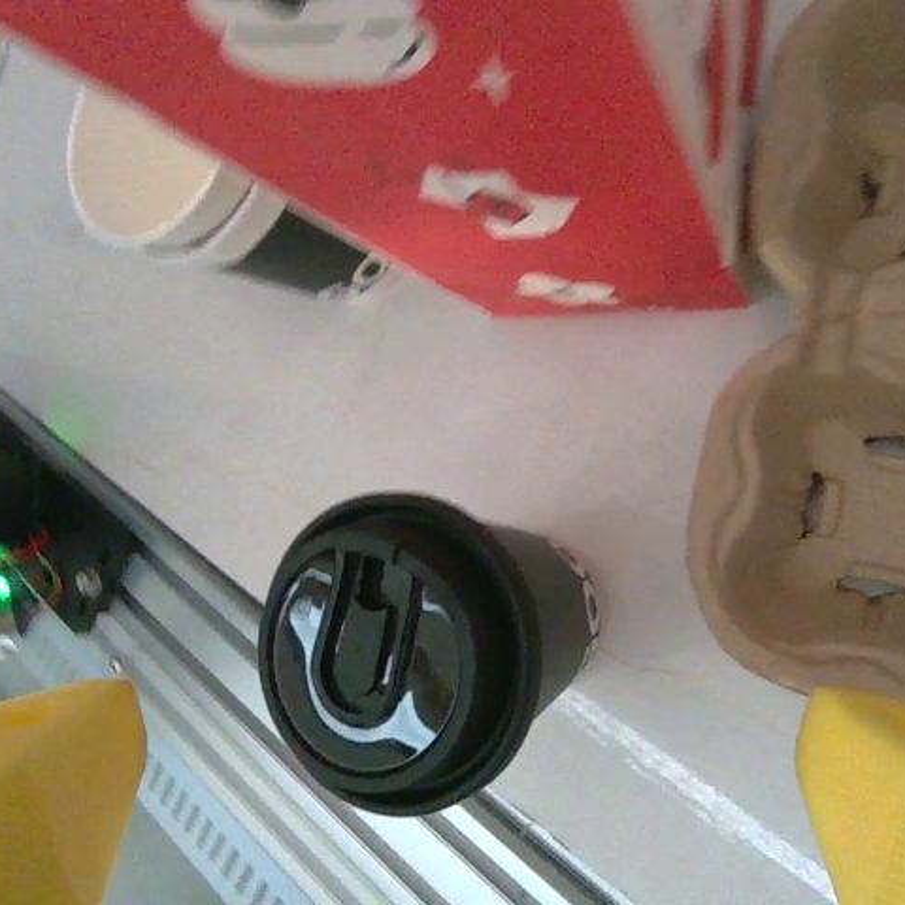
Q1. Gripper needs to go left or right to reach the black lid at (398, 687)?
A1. Left.

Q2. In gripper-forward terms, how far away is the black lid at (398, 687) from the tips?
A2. Approx. 75 millimeters.

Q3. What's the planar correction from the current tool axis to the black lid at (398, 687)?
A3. Left 18 millimeters; down 68 millimeters.

